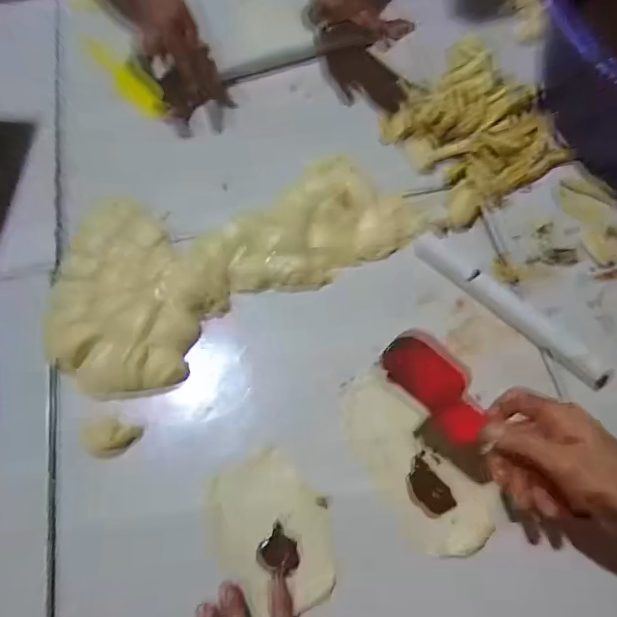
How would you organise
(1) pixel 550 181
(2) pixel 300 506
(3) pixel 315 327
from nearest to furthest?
(2) pixel 300 506, (3) pixel 315 327, (1) pixel 550 181

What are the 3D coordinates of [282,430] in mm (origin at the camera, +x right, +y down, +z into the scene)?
(-26, 120, 428)

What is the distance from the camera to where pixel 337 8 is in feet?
1.735

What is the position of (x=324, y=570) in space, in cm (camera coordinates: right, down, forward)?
(1.4, 23.1, 37.6)

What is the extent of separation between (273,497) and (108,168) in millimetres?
470

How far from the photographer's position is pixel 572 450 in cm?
29.3

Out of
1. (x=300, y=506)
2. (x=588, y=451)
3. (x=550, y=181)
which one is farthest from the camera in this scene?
(x=550, y=181)

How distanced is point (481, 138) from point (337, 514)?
46.1 centimetres

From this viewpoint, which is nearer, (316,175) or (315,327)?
(315,327)

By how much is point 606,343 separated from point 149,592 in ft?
1.857

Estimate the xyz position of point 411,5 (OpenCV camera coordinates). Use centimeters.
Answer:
(15.6, -45.8, 67.8)

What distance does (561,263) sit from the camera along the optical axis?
49.1cm

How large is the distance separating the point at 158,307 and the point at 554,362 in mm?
418

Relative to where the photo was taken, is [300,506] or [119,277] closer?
[300,506]

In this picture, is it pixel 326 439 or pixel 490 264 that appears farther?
pixel 490 264

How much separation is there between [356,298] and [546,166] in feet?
0.954

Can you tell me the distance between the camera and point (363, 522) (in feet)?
1.312

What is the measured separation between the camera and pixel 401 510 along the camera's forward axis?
407 mm

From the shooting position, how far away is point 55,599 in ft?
1.271

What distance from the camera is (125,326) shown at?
0.461 m

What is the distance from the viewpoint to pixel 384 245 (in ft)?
1.654

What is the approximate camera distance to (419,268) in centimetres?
49.2

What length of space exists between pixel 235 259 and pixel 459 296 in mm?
252
